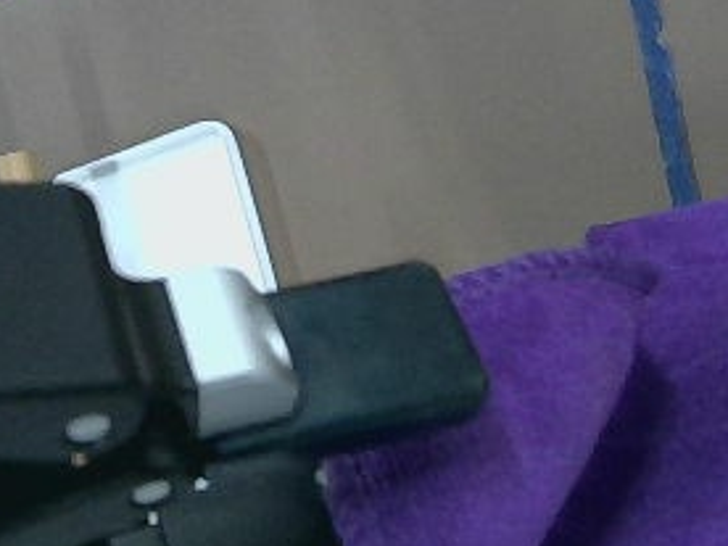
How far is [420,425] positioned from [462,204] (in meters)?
0.30

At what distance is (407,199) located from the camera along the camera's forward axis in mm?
476

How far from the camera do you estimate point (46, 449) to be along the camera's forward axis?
145 mm

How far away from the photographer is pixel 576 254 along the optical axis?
0.29 meters

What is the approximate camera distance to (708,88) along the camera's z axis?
0.41m

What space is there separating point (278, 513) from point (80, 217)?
0.09 meters

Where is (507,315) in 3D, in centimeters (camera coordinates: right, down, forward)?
(2.8, 0.8, 24.2)

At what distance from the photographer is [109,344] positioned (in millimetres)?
142

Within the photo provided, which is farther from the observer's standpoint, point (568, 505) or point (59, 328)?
point (568, 505)

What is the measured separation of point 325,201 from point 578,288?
0.25m

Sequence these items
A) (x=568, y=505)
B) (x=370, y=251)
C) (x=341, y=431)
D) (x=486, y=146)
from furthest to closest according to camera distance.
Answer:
(x=370, y=251) → (x=486, y=146) → (x=568, y=505) → (x=341, y=431)

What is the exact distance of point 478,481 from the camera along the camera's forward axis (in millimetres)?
205

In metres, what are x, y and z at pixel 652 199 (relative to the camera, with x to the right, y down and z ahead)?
(0.099, -0.026, 0.426)

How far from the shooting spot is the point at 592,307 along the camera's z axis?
0.25 metres

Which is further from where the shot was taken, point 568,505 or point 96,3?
point 96,3

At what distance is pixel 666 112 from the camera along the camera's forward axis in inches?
16.49

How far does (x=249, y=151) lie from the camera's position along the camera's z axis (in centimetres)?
51.1

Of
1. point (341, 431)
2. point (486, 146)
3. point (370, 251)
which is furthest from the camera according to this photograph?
point (370, 251)

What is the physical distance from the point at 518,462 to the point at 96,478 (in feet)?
0.27

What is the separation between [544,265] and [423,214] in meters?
0.21

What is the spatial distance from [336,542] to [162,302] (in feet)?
0.25

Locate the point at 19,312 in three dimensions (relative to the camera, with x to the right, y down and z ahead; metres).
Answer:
(-0.039, 0.005, 0.138)

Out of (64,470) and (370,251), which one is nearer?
(64,470)
